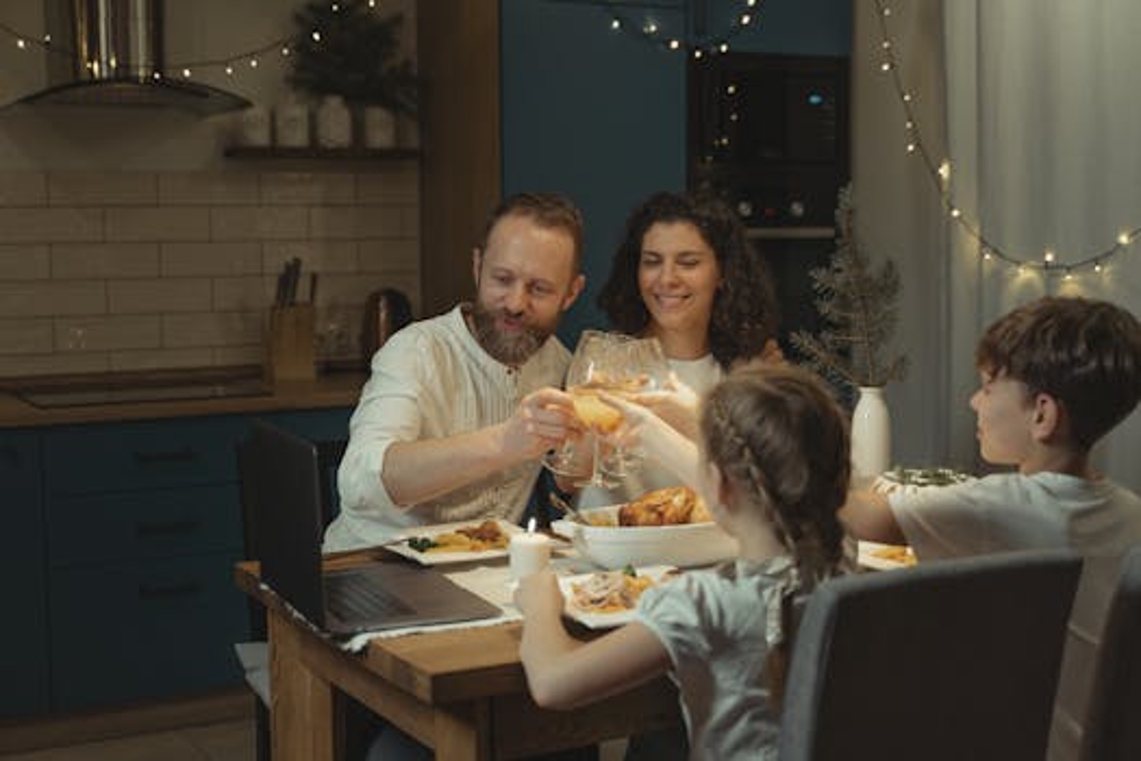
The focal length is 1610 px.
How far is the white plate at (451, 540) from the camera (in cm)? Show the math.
Edge pixels: (383, 548), (518, 533)
Actual size ≈ 21.2 cm
Size in pixels = √((518 − 383)² + (548 − 533)²) = 136 px
Depth = focal length × actual size ÷ size in pixels = 1610 × 21.2 ÷ 136 = 251.0 cm
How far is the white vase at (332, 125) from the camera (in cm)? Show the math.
Edge pixels: (334, 96), (334, 148)
Actual size ≈ 14.7 cm
Size in pixels = 148 − 96 = 52 px
Depth = focal length × actual size ÷ size in pixels = 1610 × 14.7 ÷ 52 = 455.1 cm
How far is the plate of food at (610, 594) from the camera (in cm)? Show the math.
Edge pixels: (558, 584), (677, 573)
Actual size ≈ 15.8 cm
Size in pixels = √((677 − 558)² + (584 − 573)²) = 120 px
Depth = focal length × actual size ÷ size in pixels = 1610 × 15.8 ÷ 120 = 212.0 cm
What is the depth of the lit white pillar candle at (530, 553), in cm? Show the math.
Edge pixels: (531, 518), (531, 573)
Actual size ≈ 8.0 cm
Size in pixels = 573 − 518 = 55 px
Depth = focal length × actual size ÷ size in pixels = 1610 × 8.0 ÷ 55 = 234.2 cm
